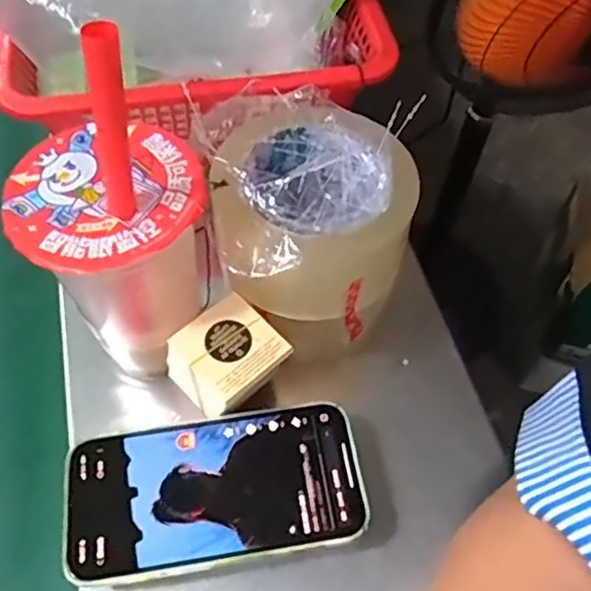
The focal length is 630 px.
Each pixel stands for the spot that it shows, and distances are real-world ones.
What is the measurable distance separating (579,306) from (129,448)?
77.5 cm

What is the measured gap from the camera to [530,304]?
1.048 m

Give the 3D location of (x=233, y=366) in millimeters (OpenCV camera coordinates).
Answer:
(-30, 35, 311)

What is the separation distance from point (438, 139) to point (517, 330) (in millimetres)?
366

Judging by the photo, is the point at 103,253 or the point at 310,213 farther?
the point at 310,213

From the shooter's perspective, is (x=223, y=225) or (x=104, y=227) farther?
(x=223, y=225)

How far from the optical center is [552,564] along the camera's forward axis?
246mm

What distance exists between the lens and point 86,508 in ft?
1.032

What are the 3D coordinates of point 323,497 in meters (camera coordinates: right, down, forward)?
(0.014, 0.102, 0.320)

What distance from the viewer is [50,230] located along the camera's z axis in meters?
0.276

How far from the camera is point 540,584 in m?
0.242

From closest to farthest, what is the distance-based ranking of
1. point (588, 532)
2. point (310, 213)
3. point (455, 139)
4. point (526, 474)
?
point (588, 532) < point (526, 474) < point (310, 213) < point (455, 139)

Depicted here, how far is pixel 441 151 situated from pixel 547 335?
1.105 feet

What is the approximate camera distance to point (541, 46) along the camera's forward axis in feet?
1.696

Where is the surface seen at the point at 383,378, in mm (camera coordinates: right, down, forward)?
(55, 52, 397)

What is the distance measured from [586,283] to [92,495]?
0.759 m

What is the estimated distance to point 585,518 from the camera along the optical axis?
23.9cm

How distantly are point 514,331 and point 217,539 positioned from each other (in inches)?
33.94

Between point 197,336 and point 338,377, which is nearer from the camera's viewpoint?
point 197,336

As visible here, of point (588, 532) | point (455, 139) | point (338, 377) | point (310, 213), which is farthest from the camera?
point (455, 139)

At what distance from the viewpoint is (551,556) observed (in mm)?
248

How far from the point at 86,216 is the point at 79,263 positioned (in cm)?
2.5

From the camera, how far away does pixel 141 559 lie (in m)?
0.303
